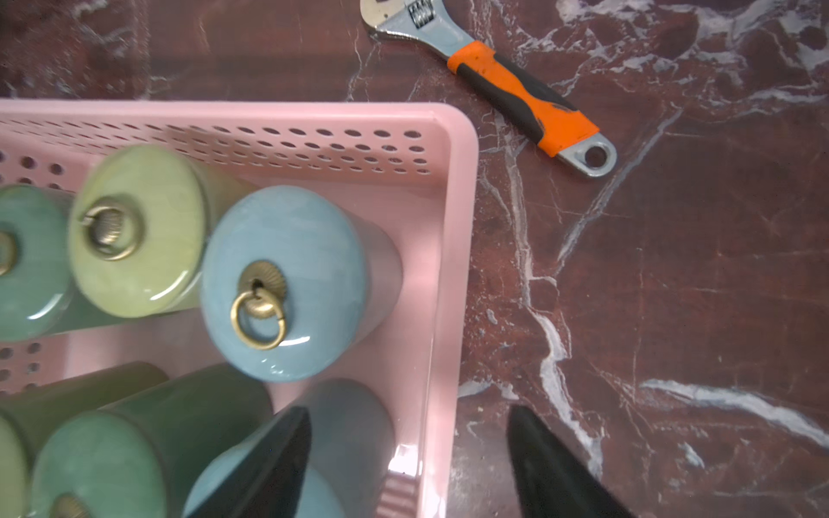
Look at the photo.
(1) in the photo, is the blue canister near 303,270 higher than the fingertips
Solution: yes
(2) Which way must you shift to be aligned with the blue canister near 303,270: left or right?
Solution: left
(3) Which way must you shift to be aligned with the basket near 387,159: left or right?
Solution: left
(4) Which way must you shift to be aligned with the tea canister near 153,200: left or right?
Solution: left
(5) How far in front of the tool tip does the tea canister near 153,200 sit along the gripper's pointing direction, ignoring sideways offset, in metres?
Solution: 0.063 metres
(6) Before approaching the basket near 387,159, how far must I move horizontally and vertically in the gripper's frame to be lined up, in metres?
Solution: left: 0.013 metres and up: 0.059 metres
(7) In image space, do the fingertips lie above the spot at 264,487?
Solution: yes
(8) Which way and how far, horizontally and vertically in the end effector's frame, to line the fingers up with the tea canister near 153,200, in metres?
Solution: left: 0.114 metres and up: 0.050 metres
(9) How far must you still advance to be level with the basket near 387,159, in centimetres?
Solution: 11.0 centimetres
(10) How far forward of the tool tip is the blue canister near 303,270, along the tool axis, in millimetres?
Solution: 39 millimetres
